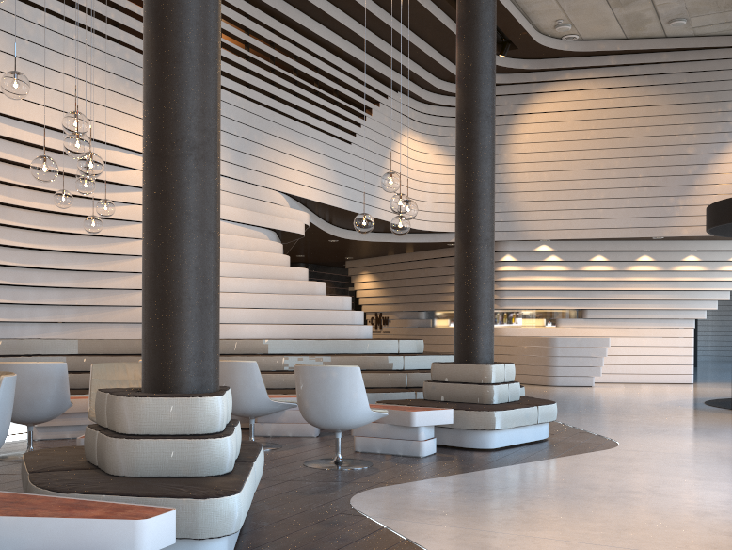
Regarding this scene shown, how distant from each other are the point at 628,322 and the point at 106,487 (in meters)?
14.5

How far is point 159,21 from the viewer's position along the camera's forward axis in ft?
13.0

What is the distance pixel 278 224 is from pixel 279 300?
1.65 metres

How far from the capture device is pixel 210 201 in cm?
397

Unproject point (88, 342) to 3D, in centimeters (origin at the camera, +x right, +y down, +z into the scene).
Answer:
(-295, 71, 869)

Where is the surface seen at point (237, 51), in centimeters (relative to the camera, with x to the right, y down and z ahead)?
(-162, -280, 1059)

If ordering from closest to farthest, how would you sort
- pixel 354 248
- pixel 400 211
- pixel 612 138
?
pixel 400 211, pixel 612 138, pixel 354 248

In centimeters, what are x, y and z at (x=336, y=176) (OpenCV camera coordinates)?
(-46, -148, 1272)

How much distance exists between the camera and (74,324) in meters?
8.67

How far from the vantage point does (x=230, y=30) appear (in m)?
10.4

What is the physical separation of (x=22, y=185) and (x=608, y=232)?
35.3ft

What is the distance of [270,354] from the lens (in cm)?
935

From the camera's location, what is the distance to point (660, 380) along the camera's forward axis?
16401mm

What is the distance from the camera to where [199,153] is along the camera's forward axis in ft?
12.9

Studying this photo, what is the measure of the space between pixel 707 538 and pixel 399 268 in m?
14.6

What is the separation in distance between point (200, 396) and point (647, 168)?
1312 cm

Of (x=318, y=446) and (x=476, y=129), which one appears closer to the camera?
(x=318, y=446)

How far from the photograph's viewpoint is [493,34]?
8.05 metres

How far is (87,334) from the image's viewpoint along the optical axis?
8695 millimetres

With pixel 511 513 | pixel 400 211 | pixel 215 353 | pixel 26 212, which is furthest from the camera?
pixel 26 212

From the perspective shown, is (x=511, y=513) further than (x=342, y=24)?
No

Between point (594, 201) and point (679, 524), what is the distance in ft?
38.1
